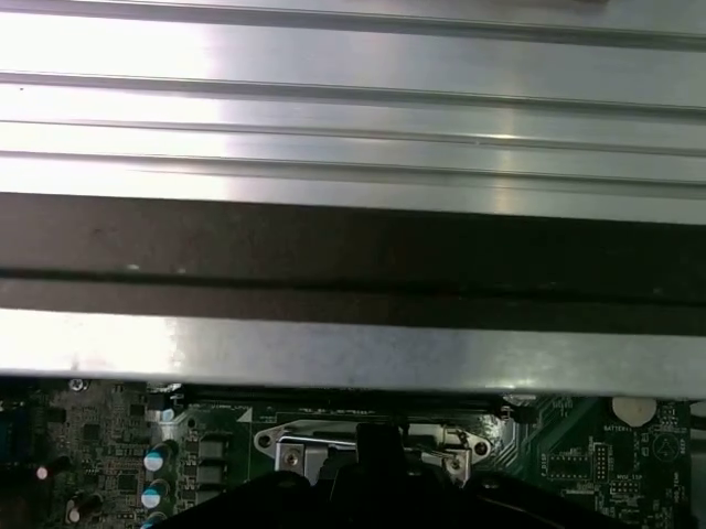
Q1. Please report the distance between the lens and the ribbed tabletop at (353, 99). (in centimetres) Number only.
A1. 22.1

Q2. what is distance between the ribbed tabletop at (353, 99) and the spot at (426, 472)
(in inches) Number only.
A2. 7.0

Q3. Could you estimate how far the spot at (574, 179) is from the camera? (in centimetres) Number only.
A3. 22.6

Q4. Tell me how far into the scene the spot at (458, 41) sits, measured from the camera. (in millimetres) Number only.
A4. 222

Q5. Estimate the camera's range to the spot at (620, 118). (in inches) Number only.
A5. 8.8

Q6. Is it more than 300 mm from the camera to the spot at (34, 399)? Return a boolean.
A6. false

